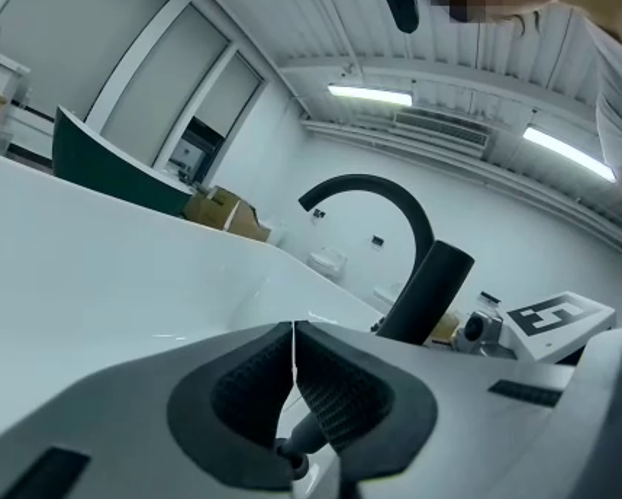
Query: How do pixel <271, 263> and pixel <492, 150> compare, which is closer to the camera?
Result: Pixel <271, 263>.
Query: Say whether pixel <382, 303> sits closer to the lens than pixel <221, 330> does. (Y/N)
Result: N.
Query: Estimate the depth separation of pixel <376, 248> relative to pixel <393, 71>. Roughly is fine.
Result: 1.5m.
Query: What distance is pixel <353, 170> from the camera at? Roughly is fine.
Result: 3.6m.
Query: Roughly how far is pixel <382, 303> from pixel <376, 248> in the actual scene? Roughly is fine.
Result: 1.1m.
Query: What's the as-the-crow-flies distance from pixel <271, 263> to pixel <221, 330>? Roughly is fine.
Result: 0.4m.
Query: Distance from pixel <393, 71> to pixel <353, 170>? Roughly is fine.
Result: 1.9m.
